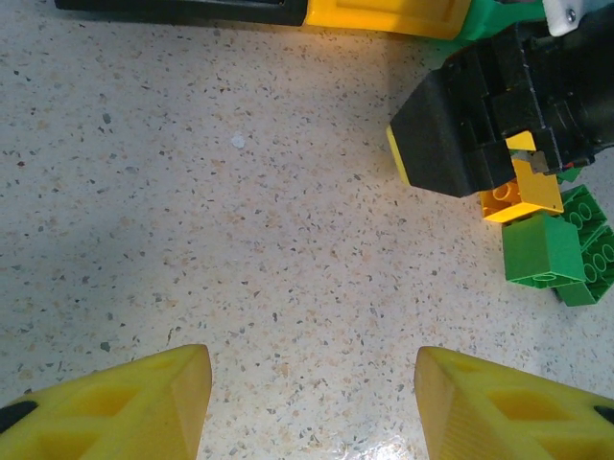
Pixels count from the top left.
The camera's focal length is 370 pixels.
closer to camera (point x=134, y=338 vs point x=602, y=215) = point x=134, y=338
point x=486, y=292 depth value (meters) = 0.238
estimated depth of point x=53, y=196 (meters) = 0.159
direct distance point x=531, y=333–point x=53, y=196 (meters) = 0.281
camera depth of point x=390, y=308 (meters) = 0.207
